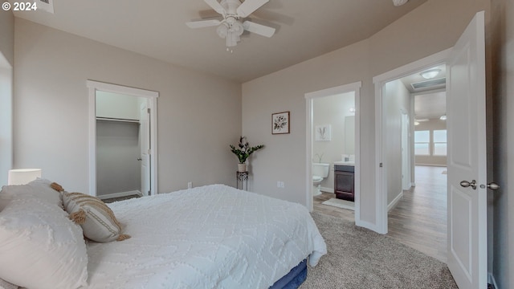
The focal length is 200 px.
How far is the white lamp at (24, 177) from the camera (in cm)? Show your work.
Edges: (8, 177), (41, 176)
True size ≈ 29.6 cm
Size in pixels = sqrt((41 - 8)^2 + (177 - 176)^2) = 33 px
Depth = focal length * true size / size in pixels = 200 * 29.6 / 33 = 179.4 cm
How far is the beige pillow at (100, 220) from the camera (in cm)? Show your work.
Edges: (62, 192), (130, 237)
True size ≈ 47.6 cm
Size in pixels = sqrt((130 - 62)^2 + (237 - 192)^2) = 82 px
Depth = focal length * true size / size in pixels = 200 * 47.6 / 82 = 116.1 cm
